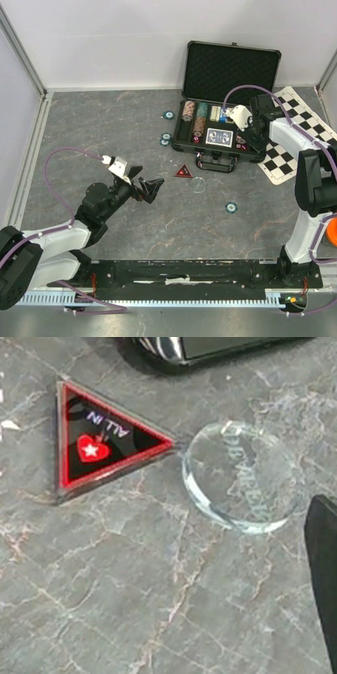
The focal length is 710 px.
Distance from point <239, 369> to point <71, 556>? Give it in cm.
Answer: 14.9cm.
Distance from point <119, 337> to point <198, 530>? Give it in cm.
Answer: 11.6cm.
Distance from point <191, 591> to point <306, 370>? Give it in cm.
Answer: 15.9cm.
Quick one: point <191, 591> nearer the lens than point <119, 337>? Answer yes or no.
Answer: Yes.
Tell me whether point <239, 369> is closer to the camera than point <198, 530>. Answer yes or no.
Answer: No.
Measured from the camera, is point <306, 370> farther than point <283, 613>? Answer yes or no.
Answer: Yes.
What depth would a depth sensor at the camera report for point <71, 556>? Give it in cm.
Answer: 29.3cm.
